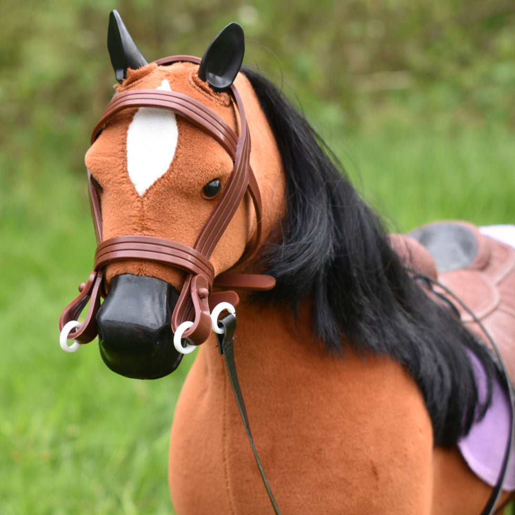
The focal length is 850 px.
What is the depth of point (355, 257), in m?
0.918
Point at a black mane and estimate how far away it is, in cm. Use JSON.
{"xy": [361, 277], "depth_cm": 92.7}
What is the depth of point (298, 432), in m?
0.902
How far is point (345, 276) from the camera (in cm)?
91.3
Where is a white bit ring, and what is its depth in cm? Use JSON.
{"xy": [180, 338], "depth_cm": 74.5}
